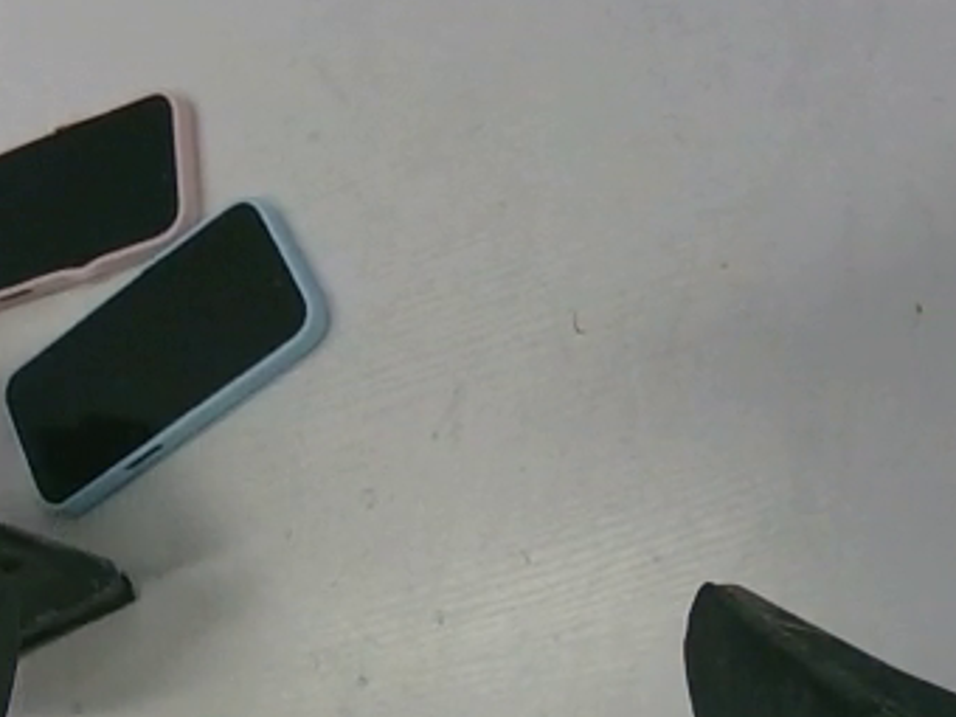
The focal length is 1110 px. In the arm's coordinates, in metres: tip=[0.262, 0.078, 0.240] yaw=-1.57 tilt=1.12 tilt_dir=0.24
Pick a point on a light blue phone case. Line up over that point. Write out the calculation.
Light blue phone case: at (206, 411)
Going straight down, the gripper lands at: (675, 653)
Offset right in the picture ≈ -0.181 m
Offset up in the picture ≈ 0.097 m
Picture right, in the arm's axes = (cos(yaw), sin(yaw)) = (cos(-1.57), sin(-1.57)) = (0.001, -1.000)
Picture up, in the arm's axes = (-sin(yaw), cos(yaw)) = (1.000, 0.001)
Move = offset right × picture right + offset up × picture up = -0.181 × (0.001, -1.000) + 0.097 × (1.000, 0.001) = (0.097, 0.181) m
Target = tip + move = (0.262, 0.078) + (0.097, 0.181) = (0.359, 0.259) m
Distance to move = √(0.097² + 0.181²) = 0.205 m
Lined up before the move (within 0.02 m)? 0.205 ≥ 0.02, so no
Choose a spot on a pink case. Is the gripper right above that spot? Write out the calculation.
Pink case: at (139, 254)
Going straight down, the gripper lands at: (675, 653)
Offset right in the picture ≈ -0.219 m
Offset up in the picture ≈ 0.171 m
Picture right, in the arm's axes = (cos(yaw), sin(yaw)) = (cos(-1.57), sin(-1.57)) = (0.001, -1.000)
Picture up, in the arm's axes = (-sin(yaw), cos(yaw)) = (1.000, 0.001)
Move = offset right × picture right + offset up × picture up = -0.219 × (0.001, -1.000) + 0.171 × (1.000, 0.001) = (0.171, 0.219) m
Target = tip + move = (0.262, 0.078) + (0.171, 0.219) = (0.433, 0.297) m
Distance to move = √(0.171² + 0.219²) = 0.278 m
Lined up (within 0.02 m)? 0.278 ≥ 0.02, so no
